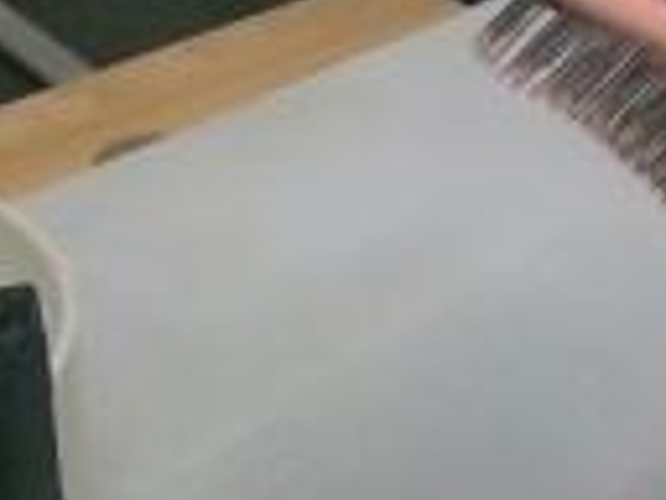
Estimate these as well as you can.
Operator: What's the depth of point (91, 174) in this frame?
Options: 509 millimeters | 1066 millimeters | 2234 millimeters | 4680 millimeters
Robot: 509 millimeters
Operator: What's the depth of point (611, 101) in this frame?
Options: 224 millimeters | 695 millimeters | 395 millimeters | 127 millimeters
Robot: 224 millimeters
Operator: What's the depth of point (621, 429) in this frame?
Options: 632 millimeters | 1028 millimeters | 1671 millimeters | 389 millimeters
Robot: 389 millimeters
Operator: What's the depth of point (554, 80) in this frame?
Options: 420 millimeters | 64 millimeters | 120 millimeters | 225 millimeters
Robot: 225 millimeters
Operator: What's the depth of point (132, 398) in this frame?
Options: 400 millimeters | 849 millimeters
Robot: 400 millimeters
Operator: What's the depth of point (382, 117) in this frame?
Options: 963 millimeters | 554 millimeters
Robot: 554 millimeters
